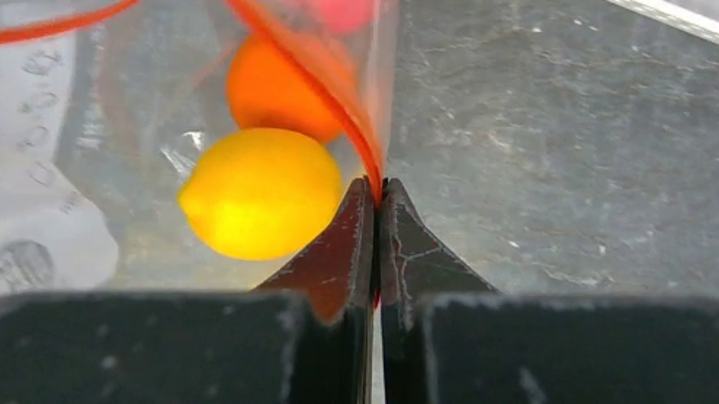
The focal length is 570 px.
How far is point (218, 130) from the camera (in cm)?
39.3
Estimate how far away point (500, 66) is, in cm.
37.2
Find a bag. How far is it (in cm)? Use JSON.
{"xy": [75, 89], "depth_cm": 39.8}
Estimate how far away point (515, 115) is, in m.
0.376
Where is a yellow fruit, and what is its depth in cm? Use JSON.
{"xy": [263, 191], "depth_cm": 27.2}
